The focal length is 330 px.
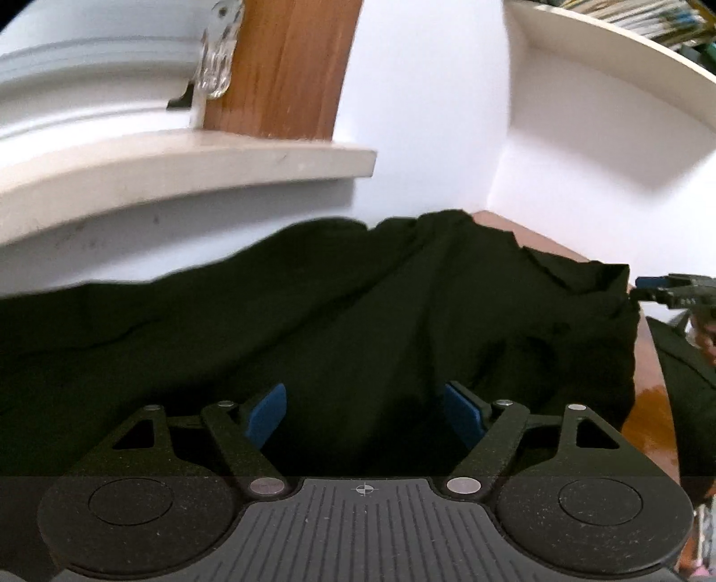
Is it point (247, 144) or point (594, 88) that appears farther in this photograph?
point (594, 88)

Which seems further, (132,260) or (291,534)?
(132,260)

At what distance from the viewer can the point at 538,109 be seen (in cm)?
59.0

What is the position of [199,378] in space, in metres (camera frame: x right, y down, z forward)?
(-0.079, 0.038, 0.144)

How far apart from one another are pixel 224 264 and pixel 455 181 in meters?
0.443

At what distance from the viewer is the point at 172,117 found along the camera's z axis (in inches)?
9.15

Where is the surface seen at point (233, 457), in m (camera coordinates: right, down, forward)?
(-0.030, 0.037, 0.067)

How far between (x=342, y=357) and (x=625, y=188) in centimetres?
73.9

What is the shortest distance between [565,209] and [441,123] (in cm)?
41.9

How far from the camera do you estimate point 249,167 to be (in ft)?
0.637

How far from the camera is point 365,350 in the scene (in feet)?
0.627

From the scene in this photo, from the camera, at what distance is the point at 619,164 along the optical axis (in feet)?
1.727

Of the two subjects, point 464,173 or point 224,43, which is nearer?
point 224,43

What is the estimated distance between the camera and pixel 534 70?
0.552 metres

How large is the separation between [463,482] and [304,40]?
10.77 inches

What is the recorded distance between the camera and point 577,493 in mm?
47

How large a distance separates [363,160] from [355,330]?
0.532ft

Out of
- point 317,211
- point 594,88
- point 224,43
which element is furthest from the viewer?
point 594,88

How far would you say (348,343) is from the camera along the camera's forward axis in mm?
194

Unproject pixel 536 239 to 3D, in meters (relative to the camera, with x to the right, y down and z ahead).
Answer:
(0.367, -0.127, 0.639)

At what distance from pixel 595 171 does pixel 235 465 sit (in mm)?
805

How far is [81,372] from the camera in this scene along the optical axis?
120 millimetres

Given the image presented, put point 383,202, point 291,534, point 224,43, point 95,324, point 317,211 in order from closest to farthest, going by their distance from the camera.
point 291,534, point 95,324, point 224,43, point 317,211, point 383,202
